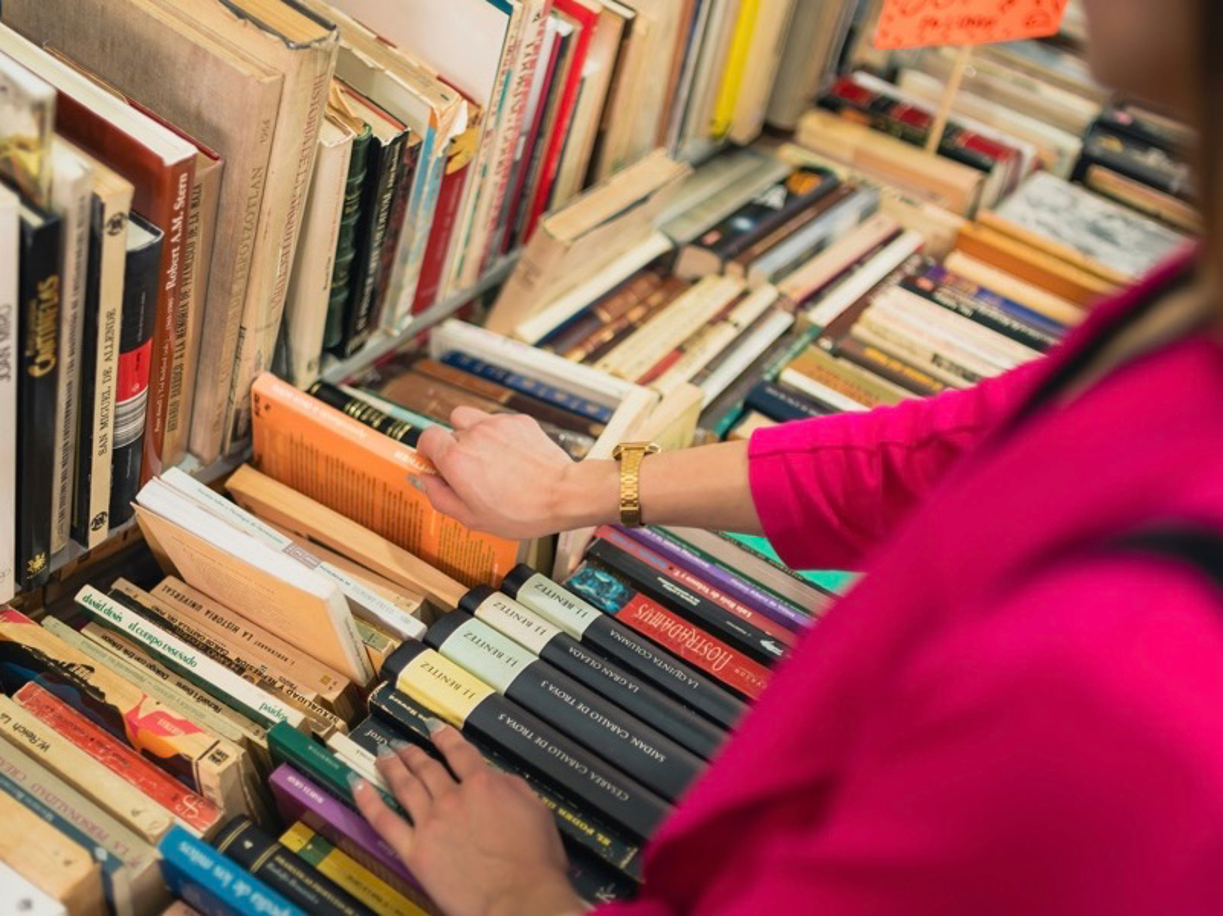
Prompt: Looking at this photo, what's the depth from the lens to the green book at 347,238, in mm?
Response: Approximately 1274 mm.

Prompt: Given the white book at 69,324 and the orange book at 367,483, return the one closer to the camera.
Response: The white book, by the look of it.

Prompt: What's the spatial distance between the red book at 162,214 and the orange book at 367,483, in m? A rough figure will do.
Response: ~0.26 m

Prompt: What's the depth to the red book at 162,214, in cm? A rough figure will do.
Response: It's about 109 cm away.

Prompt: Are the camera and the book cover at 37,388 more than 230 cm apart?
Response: nope

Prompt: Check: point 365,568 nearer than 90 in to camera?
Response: yep

